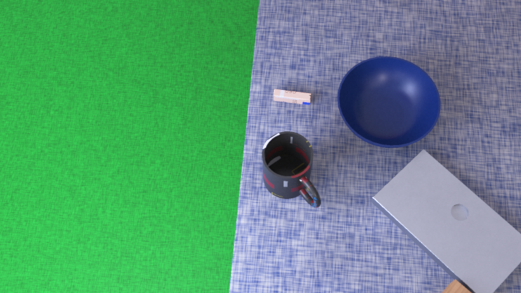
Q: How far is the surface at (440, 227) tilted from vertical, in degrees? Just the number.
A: 90
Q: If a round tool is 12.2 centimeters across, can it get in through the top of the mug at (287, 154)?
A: Nope
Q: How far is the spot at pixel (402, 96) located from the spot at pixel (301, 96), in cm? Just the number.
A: 15.9
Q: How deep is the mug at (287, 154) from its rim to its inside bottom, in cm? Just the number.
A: 7.6
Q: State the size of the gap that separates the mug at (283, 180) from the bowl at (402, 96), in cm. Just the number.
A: 7.2
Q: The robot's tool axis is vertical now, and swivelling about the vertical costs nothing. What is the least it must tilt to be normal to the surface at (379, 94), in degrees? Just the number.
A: 8
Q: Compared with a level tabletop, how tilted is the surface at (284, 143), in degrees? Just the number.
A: 90
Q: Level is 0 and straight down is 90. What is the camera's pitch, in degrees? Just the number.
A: 66
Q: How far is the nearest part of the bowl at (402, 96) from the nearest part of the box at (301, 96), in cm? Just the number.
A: 4.9
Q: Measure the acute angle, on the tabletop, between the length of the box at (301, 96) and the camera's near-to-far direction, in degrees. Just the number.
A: 79
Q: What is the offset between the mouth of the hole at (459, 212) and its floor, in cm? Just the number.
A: 0.7
